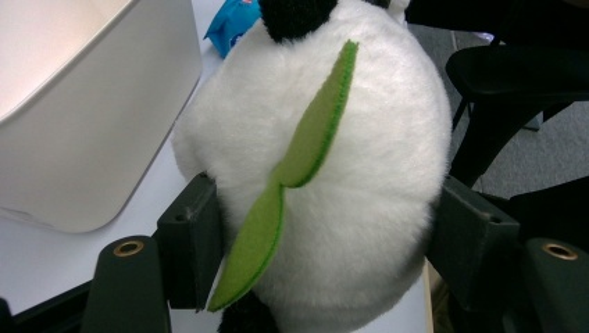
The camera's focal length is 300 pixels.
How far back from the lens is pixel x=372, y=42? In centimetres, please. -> 7.3 cm
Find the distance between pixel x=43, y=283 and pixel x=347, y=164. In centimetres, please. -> 29.5 cm
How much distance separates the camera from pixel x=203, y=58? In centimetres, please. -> 39.6 cm
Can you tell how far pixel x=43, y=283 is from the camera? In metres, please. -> 0.246 m
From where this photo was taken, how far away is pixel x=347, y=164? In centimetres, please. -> 7.2 cm
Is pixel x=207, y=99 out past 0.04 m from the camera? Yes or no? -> Yes
